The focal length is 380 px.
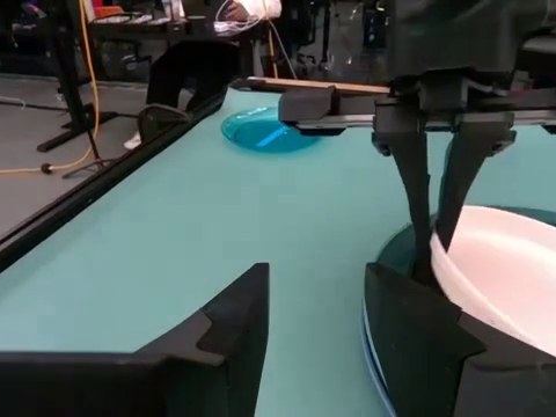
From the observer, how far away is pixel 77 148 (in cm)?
258.1

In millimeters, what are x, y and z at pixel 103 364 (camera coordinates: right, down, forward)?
(-16, 14, 35)

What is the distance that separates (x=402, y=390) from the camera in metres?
0.080

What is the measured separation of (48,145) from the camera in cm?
261.8

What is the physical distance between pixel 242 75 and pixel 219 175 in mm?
1896

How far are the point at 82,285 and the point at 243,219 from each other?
15.0cm

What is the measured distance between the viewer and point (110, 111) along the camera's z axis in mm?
3118

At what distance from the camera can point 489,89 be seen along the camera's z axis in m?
0.183

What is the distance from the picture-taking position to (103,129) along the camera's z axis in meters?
2.815

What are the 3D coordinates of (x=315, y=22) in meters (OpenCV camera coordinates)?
(0.322, -1.584, 3.194)

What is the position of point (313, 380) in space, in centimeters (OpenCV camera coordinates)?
(2.2, 10.6, 23.0)

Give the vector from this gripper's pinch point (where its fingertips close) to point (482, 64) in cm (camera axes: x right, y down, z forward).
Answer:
(8.2, -8.6, 6.0)

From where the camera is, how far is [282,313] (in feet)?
0.898

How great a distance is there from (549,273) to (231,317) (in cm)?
25.9

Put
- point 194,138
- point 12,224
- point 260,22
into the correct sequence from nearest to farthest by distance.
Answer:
point 194,138, point 12,224, point 260,22

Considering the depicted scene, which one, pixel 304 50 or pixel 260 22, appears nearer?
pixel 260 22

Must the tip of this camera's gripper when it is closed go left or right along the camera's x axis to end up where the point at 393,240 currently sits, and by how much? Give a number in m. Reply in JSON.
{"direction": "right", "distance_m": 0.075}

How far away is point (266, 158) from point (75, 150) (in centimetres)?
251.5

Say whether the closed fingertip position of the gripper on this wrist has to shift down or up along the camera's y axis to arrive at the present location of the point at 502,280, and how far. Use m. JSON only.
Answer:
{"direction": "down", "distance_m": 0.027}

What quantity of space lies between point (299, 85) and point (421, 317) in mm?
695

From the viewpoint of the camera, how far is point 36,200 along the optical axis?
2039 mm

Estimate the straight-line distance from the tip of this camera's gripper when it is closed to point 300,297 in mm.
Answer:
183

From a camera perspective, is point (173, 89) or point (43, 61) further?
point (43, 61)

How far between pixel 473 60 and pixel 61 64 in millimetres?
2919

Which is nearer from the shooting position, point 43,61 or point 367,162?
point 367,162

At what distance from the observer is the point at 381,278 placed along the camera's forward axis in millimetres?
93

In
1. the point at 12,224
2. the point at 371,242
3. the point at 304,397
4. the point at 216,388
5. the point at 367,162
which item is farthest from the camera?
the point at 12,224
